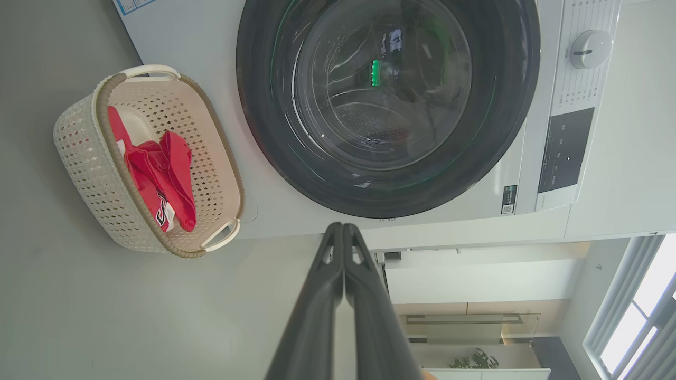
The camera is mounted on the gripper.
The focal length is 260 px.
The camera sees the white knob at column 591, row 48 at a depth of 39.9 cm.
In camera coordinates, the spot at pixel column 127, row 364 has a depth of 44.4 cm.
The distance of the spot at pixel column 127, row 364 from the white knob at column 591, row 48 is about 96.4 cm.
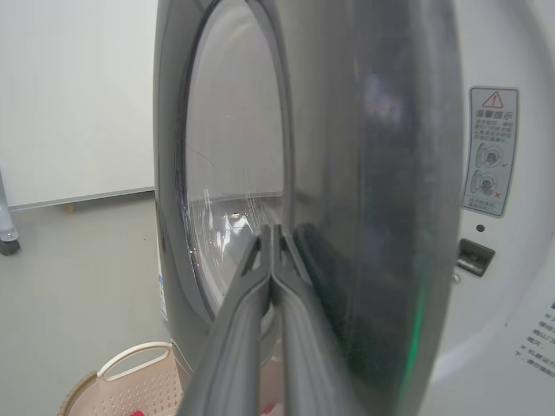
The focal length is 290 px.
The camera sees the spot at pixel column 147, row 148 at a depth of 108.9 cm.
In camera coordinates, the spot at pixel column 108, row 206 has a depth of 120.6 cm.
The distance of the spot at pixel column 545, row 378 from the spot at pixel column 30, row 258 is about 111.8 cm.
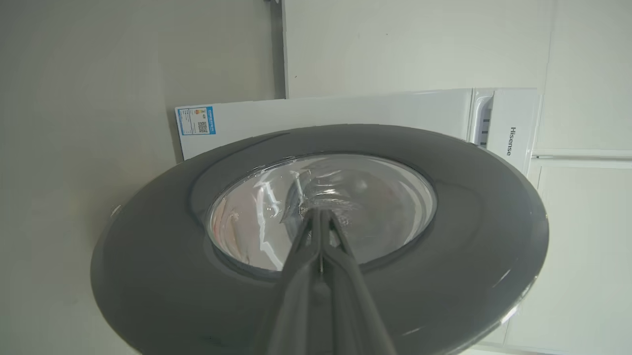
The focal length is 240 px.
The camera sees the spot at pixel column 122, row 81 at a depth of 51.1 cm.
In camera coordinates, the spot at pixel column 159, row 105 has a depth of 60.8 cm.
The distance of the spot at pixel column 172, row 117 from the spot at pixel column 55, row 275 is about 42.1 cm.
